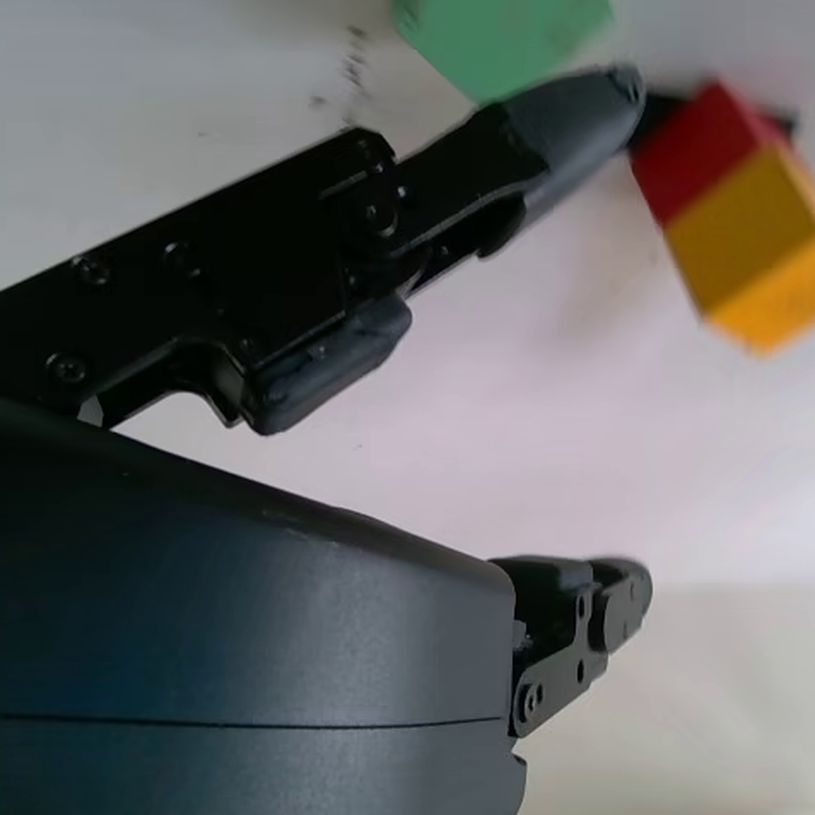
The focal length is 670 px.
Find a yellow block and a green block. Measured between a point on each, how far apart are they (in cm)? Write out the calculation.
Yellow block: at (769, 255), depth ≈ 21.7 cm
Green block: at (496, 45), depth ≈ 19.3 cm
Difference in the image plane ≈ 10.6 cm
Depth difference = 21.7 - 19.3 = 2.4 cm
Distance = √(difference in the image plane² + depth difference²) = √(10.6² + 2.4²) = 10.9 cm
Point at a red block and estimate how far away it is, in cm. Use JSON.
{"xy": [715, 130], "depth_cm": 25.0}
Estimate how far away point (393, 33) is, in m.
0.237
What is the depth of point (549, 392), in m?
0.429
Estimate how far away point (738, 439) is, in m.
0.510
